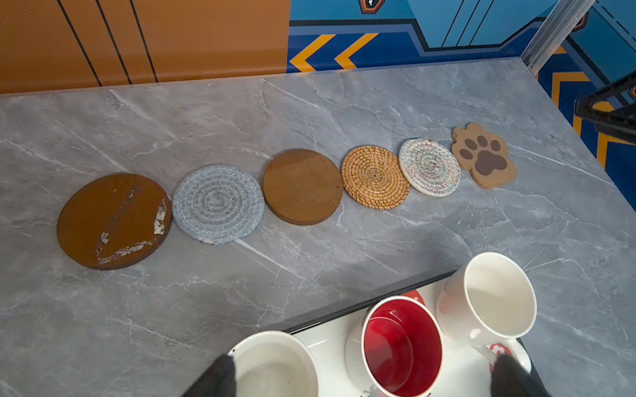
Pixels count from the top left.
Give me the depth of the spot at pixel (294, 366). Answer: Seen from the camera, the spot at pixel (294, 366) lies at a depth of 292 mm.
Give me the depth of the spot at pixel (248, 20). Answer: Seen from the camera, the spot at pixel (248, 20) lies at a depth of 514 mm.
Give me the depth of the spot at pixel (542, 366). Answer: Seen from the camera, the spot at pixel (542, 366) lies at a depth of 405 mm.
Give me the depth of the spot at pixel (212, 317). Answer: Seen from the camera, the spot at pixel (212, 317) lies at a depth of 396 mm.
